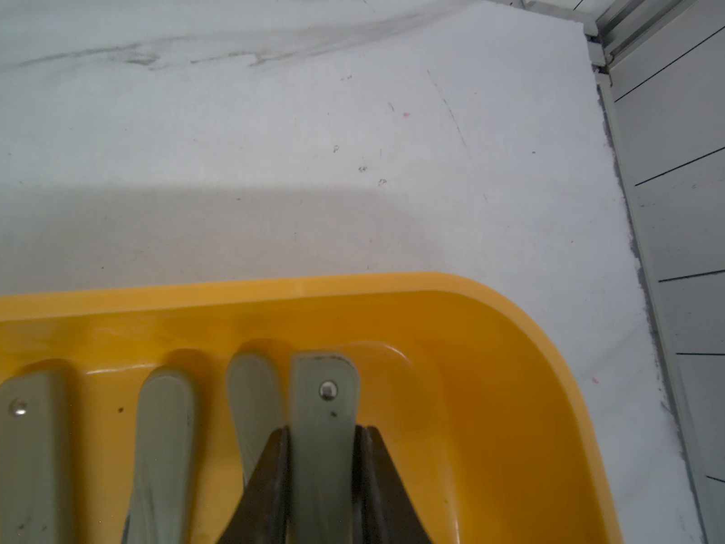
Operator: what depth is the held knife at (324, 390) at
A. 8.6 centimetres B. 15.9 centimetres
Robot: A.
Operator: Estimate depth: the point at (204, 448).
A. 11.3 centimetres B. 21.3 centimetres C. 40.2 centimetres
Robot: A.
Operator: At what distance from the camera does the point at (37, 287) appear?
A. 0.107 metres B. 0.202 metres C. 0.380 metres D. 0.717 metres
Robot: A.
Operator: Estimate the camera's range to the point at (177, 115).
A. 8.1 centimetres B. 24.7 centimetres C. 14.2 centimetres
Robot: C.
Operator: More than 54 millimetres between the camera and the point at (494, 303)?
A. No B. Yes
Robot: B.
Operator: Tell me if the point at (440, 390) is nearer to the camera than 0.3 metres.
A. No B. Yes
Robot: B.
